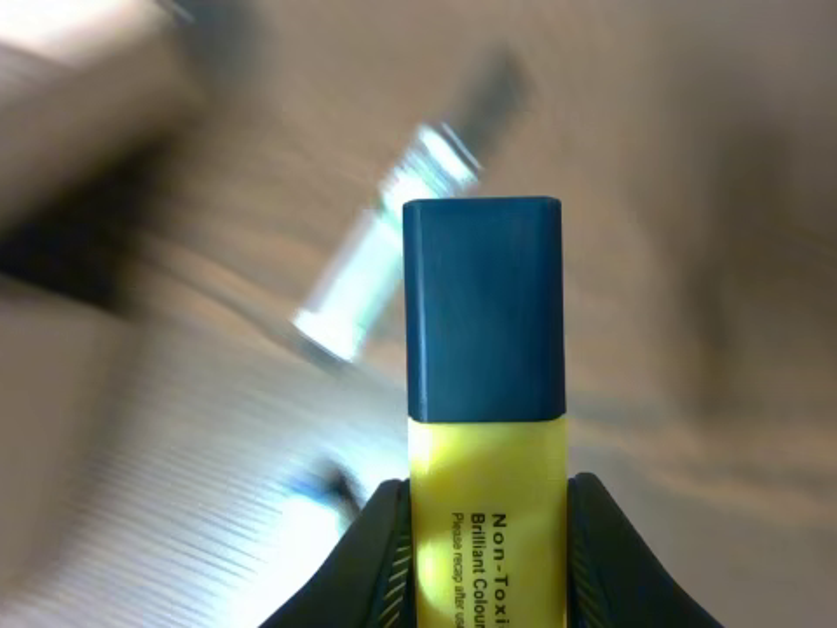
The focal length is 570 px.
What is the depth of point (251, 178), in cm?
24.8
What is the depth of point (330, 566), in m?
0.064
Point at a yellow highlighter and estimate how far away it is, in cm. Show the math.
Position in the image: (483, 264)
Edge pixels: (410, 415), (563, 411)
Size in pixels = √((563 − 410)² + (415 − 411)²) = 153 px
Actual size ≈ 2.2 cm
Distance from the camera = focal length × actual size / size in pixels = 570 × 2.2 / 153 = 8.2 cm
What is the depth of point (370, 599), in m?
0.061
